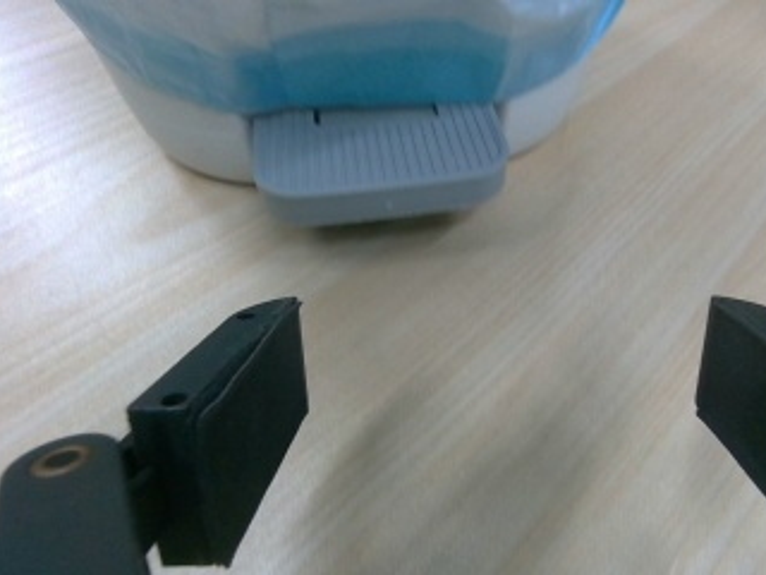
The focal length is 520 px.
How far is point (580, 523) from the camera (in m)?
0.12
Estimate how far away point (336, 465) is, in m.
0.12
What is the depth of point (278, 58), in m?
0.13
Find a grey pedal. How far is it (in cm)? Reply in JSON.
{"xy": [381, 161], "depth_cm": 13.9}
